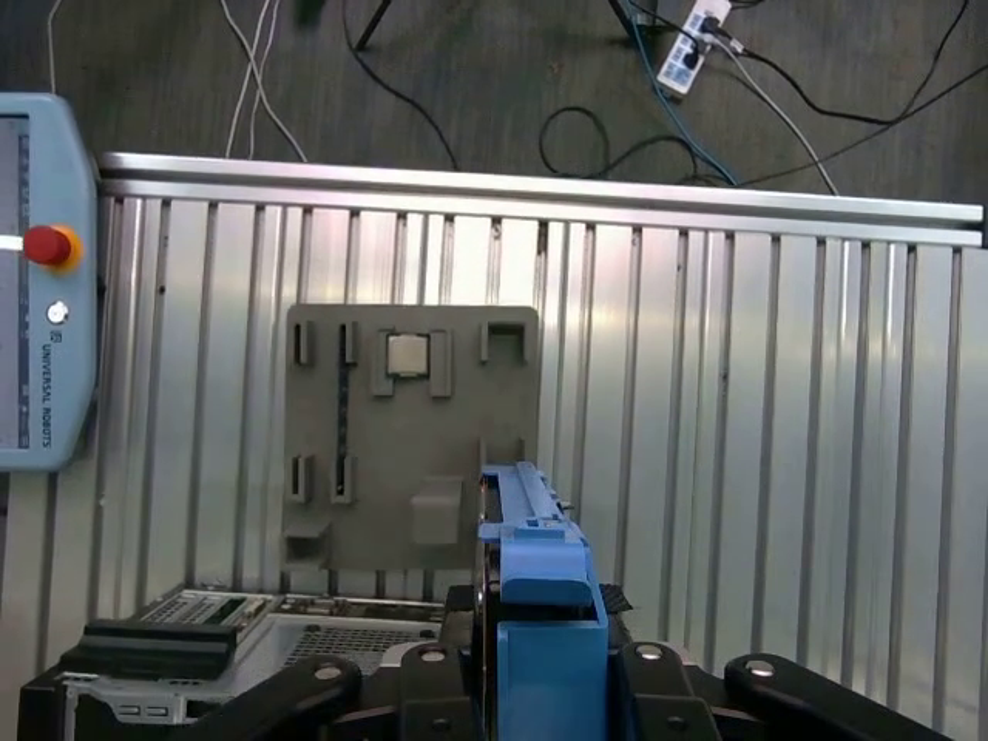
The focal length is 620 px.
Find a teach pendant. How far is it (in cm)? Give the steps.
Pixel: (40, 278)
Edges: (48, 94), (48, 470)
Size in pixels = 470 − 94 = 376 px
Real size ≈ 29.4 cm
Distance = focal length × real size ÷ size in pixels = 620 × 29.4 ÷ 376 = 48.5 cm
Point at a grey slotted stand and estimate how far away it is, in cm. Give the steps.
Pixel: (363, 510)
Edges: (406, 572), (415, 304)
Size in pixels = √((415 − 406)² + (572 − 304)²) = 268 px
Real size ≈ 22.2 cm
Distance = focal length × real size ÷ size in pixels = 620 × 22.2 ÷ 268 = 51.4 cm
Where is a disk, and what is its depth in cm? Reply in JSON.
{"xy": [533, 579], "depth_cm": 12.4}
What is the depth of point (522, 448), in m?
0.499
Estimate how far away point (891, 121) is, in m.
1.396
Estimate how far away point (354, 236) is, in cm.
52.2
